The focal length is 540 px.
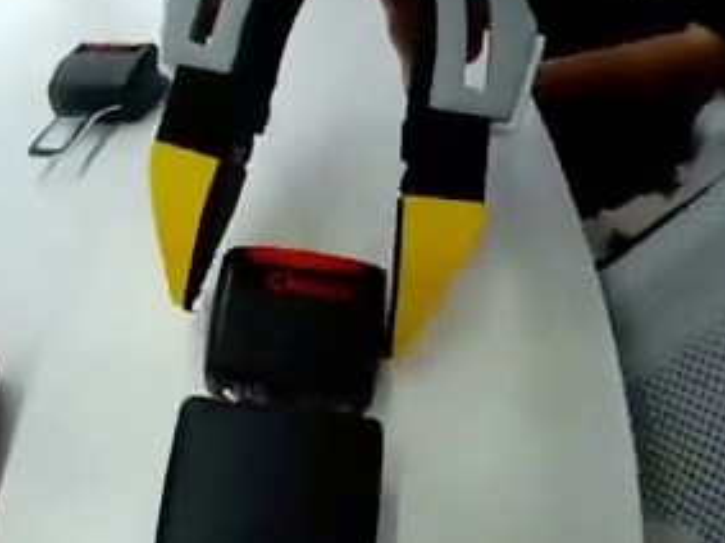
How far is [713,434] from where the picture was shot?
0.164 metres

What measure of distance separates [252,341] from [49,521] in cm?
7.6

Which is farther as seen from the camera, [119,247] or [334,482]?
[119,247]

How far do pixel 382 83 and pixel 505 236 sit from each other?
0.388 feet

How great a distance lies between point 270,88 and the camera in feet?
0.499

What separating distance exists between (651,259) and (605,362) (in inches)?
2.09

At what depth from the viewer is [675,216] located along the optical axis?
20.8 centimetres

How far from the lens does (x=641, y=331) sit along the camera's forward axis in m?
0.203

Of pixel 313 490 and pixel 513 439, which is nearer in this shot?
pixel 313 490

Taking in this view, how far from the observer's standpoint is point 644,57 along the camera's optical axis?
2.131ft

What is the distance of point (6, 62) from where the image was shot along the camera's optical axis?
269mm

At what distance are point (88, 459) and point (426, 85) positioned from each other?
0.137 m

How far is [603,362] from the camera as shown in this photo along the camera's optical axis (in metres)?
0.186

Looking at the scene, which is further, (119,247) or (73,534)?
(119,247)

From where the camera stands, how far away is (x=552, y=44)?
0.803 meters

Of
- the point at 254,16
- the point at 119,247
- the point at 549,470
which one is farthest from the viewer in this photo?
the point at 119,247

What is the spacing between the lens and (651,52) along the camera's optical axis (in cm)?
64.4

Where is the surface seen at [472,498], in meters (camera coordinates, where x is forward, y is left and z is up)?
(0.145, -0.034, -0.064)

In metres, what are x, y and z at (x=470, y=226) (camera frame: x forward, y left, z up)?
(0.137, -0.028, 0.012)

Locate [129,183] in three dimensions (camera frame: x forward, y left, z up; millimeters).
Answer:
(206, 93, 38)

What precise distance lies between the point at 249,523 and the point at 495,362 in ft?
0.340

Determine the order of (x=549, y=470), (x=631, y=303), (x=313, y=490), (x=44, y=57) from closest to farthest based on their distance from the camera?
(x=313, y=490)
(x=549, y=470)
(x=631, y=303)
(x=44, y=57)

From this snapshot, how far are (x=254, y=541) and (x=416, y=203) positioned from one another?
0.288 ft
